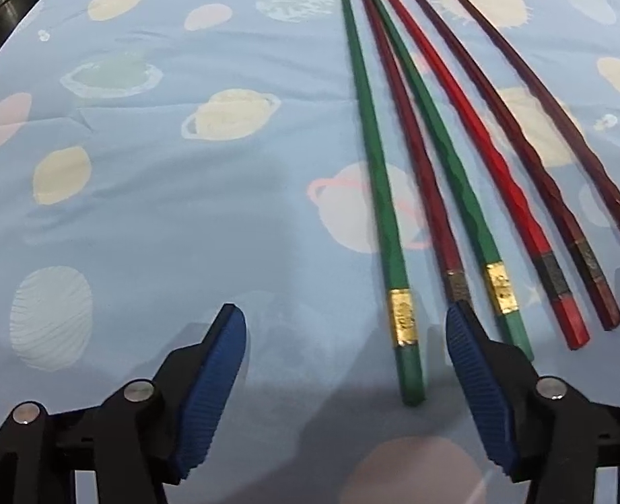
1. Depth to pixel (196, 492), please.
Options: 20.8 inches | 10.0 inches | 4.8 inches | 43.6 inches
4.8 inches
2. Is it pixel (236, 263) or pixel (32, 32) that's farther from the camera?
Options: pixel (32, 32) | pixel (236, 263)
pixel (32, 32)
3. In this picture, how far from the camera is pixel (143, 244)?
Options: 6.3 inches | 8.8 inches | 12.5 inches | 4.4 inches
6.3 inches
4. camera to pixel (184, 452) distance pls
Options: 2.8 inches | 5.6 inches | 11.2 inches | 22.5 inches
2.8 inches
